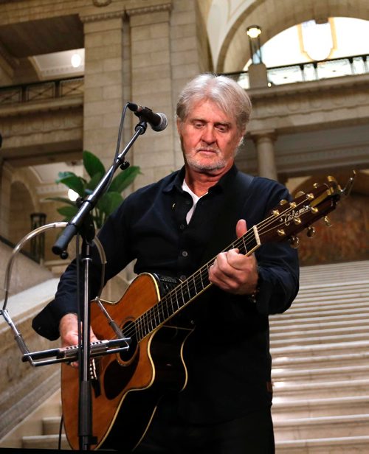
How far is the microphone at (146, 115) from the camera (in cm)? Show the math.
Edges: (128, 102), (165, 128)
Actual size parallel to the image plane: about 19.5 cm
Size in the image = sqrt((165 - 128)^2 + (128 - 102)^2) = 45 px
Focal length: about 600 px
Distance from the camera = focal length * actual size / size in the image = 600 * 19.5 / 45 = 260.0 cm
